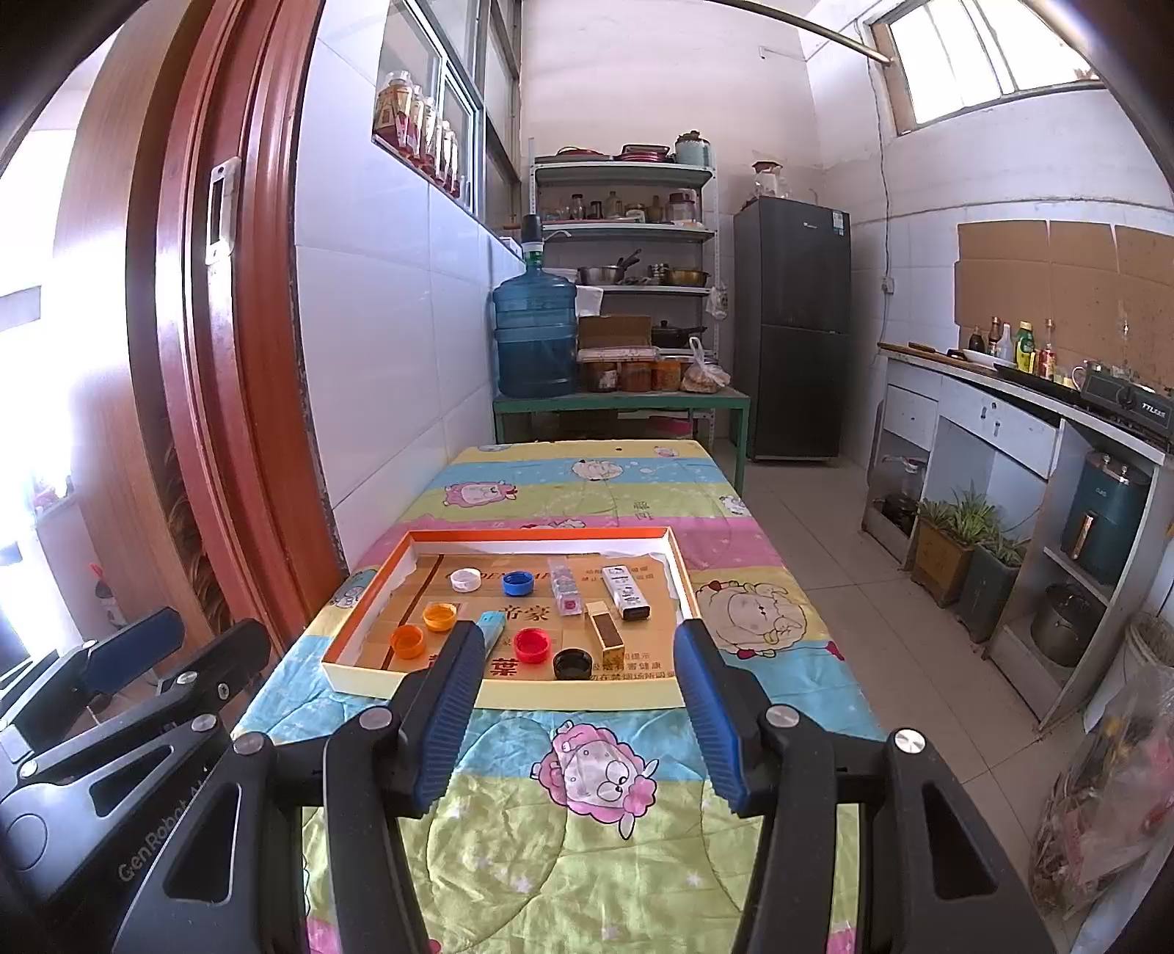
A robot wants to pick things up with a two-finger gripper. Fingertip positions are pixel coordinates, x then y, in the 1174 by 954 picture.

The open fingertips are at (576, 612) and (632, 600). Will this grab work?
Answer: No

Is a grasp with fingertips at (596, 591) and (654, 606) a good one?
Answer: Yes

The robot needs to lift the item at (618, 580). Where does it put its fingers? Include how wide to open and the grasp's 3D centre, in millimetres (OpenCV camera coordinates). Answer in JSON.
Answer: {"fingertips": [[599, 600], [646, 592]], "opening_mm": 46, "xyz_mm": [39, 80, 427]}

